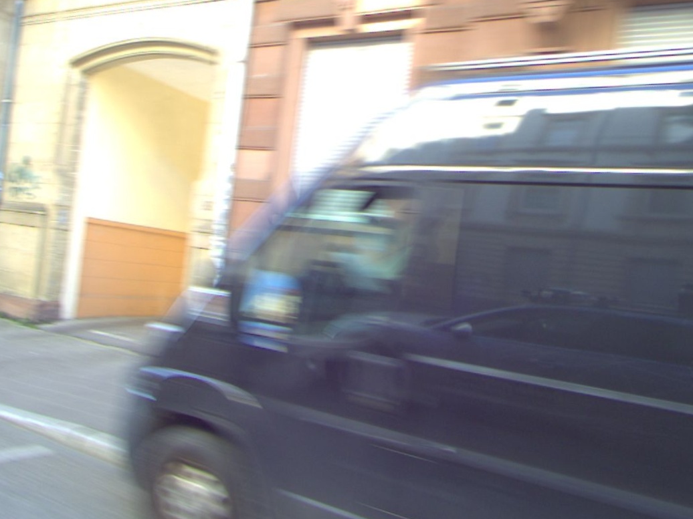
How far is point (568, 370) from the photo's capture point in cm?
230

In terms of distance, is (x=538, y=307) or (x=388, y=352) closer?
(x=538, y=307)

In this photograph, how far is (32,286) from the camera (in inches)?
384

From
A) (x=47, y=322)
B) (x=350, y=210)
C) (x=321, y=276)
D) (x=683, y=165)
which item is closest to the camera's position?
(x=683, y=165)

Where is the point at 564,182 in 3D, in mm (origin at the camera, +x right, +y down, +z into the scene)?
(771, -263, 2386)

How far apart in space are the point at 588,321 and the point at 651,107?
0.73 meters

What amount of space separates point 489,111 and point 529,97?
0.59ft

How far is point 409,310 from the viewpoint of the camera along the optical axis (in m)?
2.61

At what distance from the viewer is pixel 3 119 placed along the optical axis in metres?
10.4

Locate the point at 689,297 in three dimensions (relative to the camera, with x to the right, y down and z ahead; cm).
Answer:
(110, 12, 217)

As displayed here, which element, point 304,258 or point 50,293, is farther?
point 50,293

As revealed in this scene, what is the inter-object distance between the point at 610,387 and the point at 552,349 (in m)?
0.22

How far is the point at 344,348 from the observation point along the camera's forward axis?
110 inches

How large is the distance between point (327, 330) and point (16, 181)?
913 cm

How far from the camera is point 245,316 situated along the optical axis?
10.2 feet

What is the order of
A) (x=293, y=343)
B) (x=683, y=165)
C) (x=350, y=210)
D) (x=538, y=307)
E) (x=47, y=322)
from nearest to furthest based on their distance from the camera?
(x=683, y=165)
(x=538, y=307)
(x=293, y=343)
(x=350, y=210)
(x=47, y=322)

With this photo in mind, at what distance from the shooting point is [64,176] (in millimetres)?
9825

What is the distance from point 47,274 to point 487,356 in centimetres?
891

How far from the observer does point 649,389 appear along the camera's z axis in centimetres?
216

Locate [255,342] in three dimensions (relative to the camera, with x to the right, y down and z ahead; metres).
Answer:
(-0.43, 0.38, 3.07)

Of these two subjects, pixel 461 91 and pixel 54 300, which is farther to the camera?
pixel 54 300

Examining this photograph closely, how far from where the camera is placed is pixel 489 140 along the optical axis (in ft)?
8.34

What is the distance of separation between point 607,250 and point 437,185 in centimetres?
68
